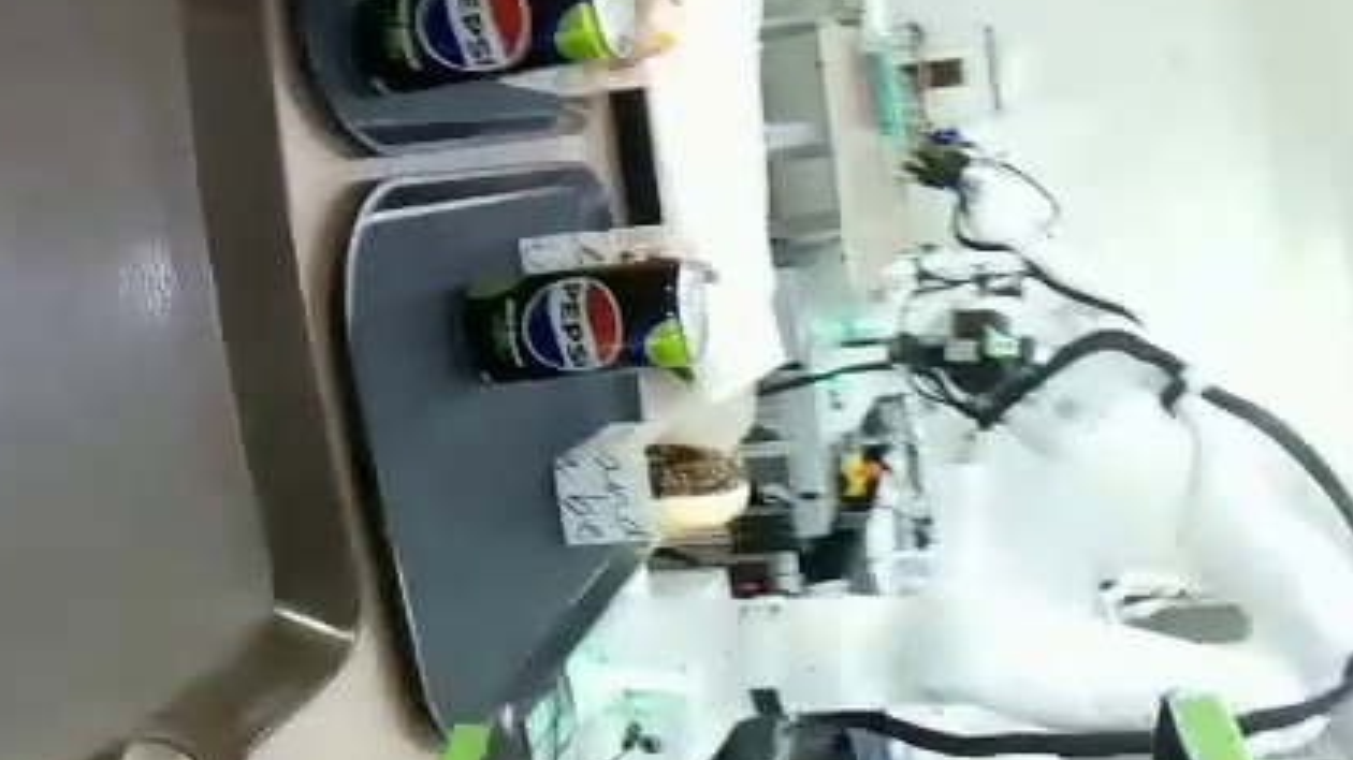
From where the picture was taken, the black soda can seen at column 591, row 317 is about 53.4 cm away.
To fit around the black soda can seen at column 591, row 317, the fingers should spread 5.0 cm.
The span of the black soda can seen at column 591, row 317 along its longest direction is 11.9 cm.
